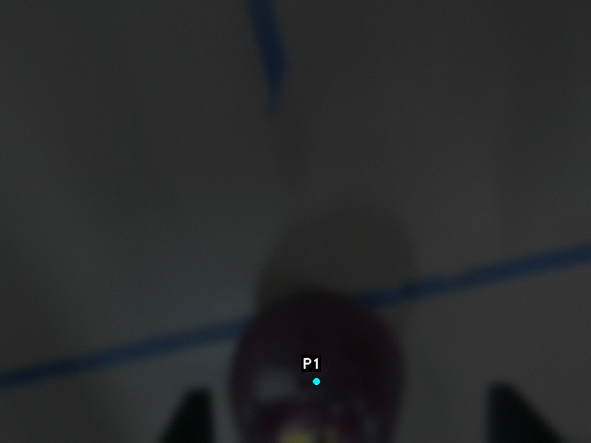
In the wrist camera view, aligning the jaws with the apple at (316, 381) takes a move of 0.011 m left and 0.004 m up.
